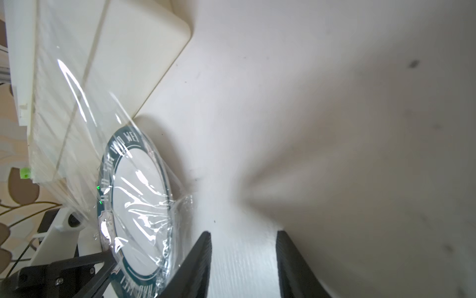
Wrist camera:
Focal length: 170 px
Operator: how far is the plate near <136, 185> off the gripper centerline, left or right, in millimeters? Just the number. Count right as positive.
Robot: -115
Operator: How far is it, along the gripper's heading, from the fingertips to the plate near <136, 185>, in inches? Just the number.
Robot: 3.3
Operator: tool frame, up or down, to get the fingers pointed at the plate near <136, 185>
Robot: down
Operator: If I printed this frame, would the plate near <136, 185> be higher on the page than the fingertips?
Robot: yes
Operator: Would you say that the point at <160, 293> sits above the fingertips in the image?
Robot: no
